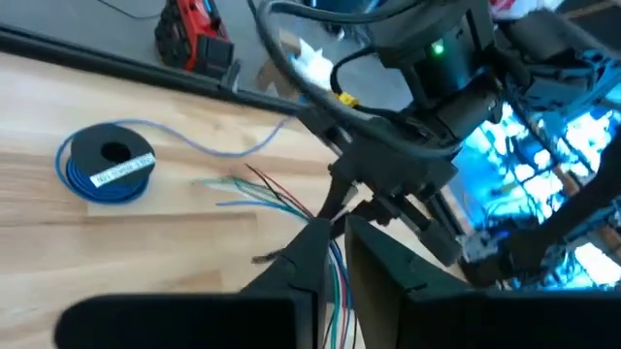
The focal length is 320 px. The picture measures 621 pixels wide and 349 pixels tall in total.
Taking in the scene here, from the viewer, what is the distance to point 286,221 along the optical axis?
41.9 centimetres

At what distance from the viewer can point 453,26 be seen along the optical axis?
20.6 centimetres

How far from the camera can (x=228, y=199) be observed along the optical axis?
1.243 ft

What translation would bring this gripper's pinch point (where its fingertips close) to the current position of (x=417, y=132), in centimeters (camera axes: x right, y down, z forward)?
(7.4, -5.5, 14.1)

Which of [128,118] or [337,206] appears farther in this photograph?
[128,118]

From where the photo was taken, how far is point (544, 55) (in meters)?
0.231

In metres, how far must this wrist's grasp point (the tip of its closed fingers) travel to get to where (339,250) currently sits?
0.340

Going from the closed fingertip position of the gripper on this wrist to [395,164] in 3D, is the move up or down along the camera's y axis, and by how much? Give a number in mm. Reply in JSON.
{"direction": "up", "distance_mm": 28}

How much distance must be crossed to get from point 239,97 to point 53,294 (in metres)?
0.335

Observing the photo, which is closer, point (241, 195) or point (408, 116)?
point (408, 116)

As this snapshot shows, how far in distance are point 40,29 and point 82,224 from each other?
5.114ft

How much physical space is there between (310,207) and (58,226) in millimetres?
291

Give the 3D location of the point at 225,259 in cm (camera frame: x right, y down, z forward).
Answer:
(-9.2, 8.7, 33.3)

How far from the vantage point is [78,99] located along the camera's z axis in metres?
0.327

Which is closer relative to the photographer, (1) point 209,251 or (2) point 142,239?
(2) point 142,239

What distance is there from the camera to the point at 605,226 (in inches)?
17.85

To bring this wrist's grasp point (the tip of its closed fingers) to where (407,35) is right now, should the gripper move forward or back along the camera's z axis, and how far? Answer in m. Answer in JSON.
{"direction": "forward", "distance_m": 0.098}

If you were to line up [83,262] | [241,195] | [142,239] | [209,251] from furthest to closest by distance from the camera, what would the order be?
1. [241,195]
2. [209,251]
3. [142,239]
4. [83,262]

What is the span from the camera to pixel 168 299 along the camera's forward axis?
3.6 centimetres

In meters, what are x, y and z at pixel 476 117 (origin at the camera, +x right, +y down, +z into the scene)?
(0.131, -0.047, 0.249)

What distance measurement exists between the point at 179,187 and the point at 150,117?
0.319ft

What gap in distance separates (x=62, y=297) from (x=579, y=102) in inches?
16.63

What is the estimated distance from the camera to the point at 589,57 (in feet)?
0.740

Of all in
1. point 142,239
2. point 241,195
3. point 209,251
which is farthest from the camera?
point 241,195

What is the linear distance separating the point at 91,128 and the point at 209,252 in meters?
0.161

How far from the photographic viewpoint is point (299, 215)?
438mm

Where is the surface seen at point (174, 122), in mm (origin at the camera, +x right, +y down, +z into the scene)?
(-172, -68, 390)
